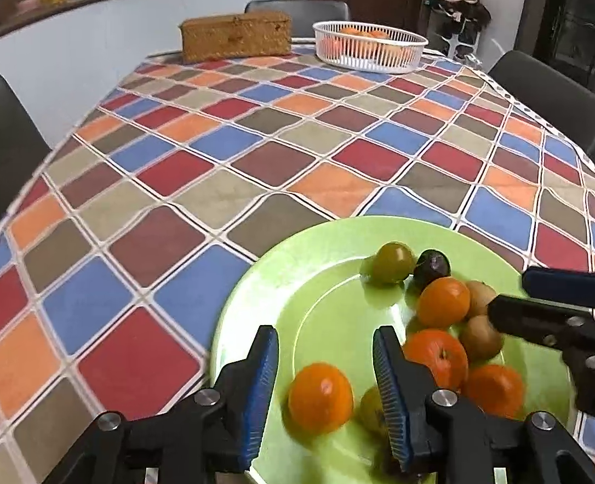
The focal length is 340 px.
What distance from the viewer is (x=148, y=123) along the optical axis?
0.429m

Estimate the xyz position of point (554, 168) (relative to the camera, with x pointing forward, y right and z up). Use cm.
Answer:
(38.0, 37.3, 11.3)

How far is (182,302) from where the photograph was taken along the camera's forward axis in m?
0.218

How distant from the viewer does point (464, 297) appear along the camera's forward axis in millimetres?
184

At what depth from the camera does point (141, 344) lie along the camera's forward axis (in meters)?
0.193

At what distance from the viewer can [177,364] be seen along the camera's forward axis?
185 millimetres

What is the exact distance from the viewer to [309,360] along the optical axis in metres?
0.183

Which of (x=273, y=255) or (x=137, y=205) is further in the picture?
(x=137, y=205)

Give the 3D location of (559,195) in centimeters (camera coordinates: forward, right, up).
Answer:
(32.4, 32.3, 6.0)

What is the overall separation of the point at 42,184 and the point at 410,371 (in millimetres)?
443

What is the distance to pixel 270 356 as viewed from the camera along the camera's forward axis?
0.370ft

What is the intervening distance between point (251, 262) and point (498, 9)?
2116 millimetres

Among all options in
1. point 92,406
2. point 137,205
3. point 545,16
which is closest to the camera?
point 92,406

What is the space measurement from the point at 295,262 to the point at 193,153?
0.695 ft

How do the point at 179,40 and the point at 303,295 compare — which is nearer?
the point at 303,295

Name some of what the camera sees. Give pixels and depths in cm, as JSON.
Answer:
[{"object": "green plum", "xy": [391, 262], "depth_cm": 21.1}, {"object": "wicker box", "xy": [235, 35], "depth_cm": 63.9}, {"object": "green plate", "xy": [274, 293], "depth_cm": 20.4}]

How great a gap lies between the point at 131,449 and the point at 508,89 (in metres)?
0.870

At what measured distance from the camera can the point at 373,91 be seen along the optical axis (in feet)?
1.704
